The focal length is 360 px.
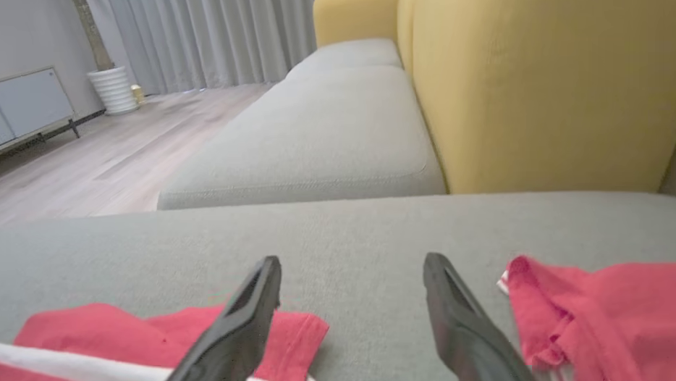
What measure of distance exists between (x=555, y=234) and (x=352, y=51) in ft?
6.527

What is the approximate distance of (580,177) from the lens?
530mm

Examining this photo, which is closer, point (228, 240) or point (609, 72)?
point (228, 240)

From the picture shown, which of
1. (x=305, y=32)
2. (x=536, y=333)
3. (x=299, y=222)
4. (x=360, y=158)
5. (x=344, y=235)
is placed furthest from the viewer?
(x=305, y=32)

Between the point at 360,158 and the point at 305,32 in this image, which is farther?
the point at 305,32

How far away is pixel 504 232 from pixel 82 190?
1.947m

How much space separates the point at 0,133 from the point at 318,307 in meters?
2.740

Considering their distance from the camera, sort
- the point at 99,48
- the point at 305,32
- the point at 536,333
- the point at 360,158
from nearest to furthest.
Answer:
1. the point at 536,333
2. the point at 360,158
3. the point at 99,48
4. the point at 305,32

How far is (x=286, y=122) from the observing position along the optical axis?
877 millimetres

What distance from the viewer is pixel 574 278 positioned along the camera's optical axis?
0.788ft

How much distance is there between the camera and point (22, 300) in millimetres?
357

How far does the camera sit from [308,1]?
3.556 m

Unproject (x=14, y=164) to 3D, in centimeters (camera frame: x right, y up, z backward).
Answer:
(-207.4, 16.7, -230.2)

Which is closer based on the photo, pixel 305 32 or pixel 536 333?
pixel 536 333

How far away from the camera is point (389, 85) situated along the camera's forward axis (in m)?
1.191

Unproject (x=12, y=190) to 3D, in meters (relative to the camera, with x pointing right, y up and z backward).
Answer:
(-1.693, 0.001, -1.855)

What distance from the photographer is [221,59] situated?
3.829m

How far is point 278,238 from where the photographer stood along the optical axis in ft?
1.306

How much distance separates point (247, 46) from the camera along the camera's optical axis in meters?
3.761

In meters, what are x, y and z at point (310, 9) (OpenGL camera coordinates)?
(-0.253, 1.686, -3.585)

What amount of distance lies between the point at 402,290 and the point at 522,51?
36.9 cm

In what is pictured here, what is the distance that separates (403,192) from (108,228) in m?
0.459

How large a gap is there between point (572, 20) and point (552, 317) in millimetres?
394
